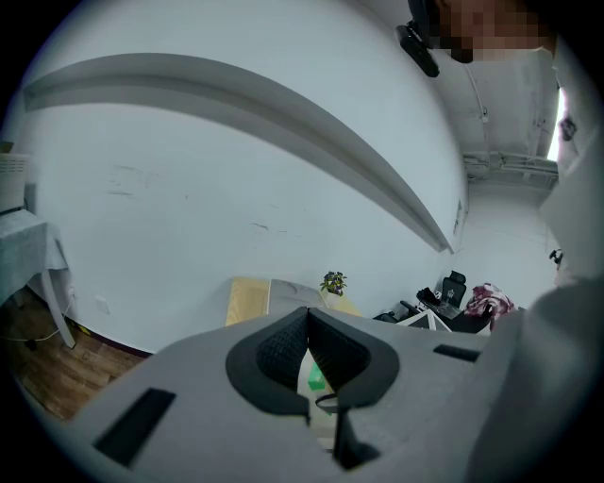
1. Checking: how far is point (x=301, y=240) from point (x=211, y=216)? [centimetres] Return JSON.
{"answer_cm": 39.0}
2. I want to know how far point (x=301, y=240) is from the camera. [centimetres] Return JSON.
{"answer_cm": 65.7}
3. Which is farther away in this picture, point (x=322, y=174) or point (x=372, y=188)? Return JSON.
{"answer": "point (x=372, y=188)"}
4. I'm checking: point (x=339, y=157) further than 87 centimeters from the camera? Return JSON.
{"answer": false}
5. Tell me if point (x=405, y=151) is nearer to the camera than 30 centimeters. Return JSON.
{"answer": false}
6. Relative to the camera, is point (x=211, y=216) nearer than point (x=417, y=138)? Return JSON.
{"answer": true}
